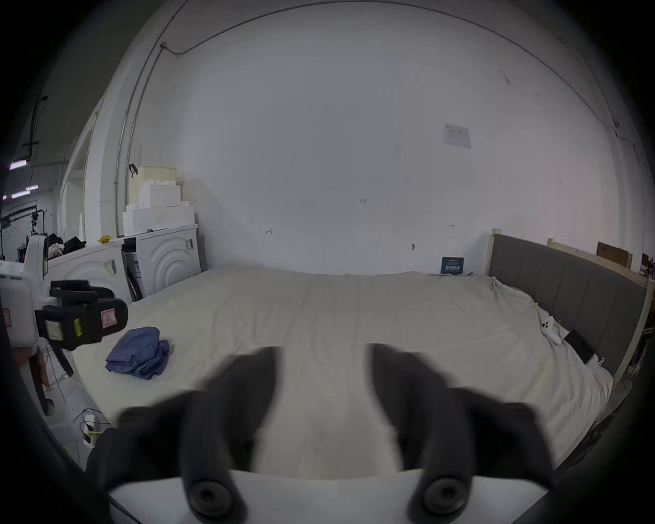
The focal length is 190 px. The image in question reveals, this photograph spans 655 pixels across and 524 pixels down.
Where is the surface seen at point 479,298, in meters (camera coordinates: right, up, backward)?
(0.733, -0.173, -0.743)

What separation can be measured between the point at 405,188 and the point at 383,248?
0.426 metres

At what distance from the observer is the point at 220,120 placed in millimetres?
1165

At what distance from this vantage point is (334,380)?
41.2 cm

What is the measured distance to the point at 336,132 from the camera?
3.604 ft

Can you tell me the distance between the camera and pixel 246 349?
50.5cm

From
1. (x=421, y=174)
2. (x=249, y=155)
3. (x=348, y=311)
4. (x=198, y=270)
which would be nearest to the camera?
(x=348, y=311)

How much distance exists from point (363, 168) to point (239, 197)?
911mm

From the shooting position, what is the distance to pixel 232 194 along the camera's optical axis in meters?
1.306

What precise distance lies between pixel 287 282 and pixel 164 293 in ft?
2.336

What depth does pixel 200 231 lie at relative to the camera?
1423 mm

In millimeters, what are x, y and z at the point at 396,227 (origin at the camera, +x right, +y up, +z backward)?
(443, 225, -1194)

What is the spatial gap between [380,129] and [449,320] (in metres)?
1.173

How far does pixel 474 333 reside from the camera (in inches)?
20.44

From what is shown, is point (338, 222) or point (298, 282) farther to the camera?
point (338, 222)

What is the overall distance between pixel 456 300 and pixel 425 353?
0.430m

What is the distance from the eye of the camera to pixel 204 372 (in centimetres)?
39.0

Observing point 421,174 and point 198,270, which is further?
point 198,270

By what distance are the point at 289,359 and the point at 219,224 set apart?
4.284 ft

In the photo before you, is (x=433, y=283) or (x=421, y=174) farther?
(x=421, y=174)

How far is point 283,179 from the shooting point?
1227mm

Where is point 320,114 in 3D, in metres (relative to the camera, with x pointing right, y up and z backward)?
(-0.052, 1.012, -1.075)

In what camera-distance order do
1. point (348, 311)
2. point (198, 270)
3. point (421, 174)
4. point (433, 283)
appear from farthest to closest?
point (198, 270) > point (421, 174) > point (433, 283) > point (348, 311)
